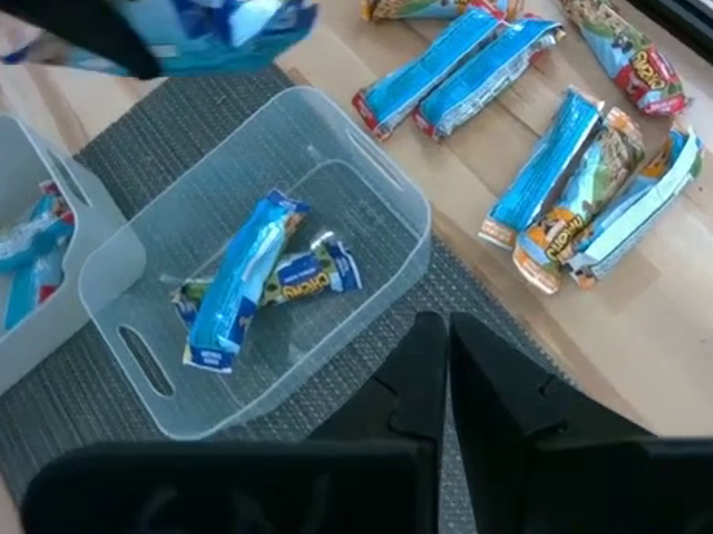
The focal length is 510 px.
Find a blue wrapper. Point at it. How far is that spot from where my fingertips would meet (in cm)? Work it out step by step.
Where the fingertips would meet: at (456, 339), depth ≈ 10.9 cm
Blue wrapper: at (491, 71), depth ≈ 36.6 cm
Forward = object depth − fingertip depth = 36.6 − 10.9 = 25.7 cm
Right of the fingertips ≈ 5.1 cm
Down from the fingertips ≈ -15.1 cm
Distance = √(forward² + right² + down²) = √(25.7² + 5.1² + (-15.1)²) = 30.2 cm
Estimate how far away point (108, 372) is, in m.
0.38
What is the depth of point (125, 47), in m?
0.18
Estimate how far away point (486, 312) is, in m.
0.34
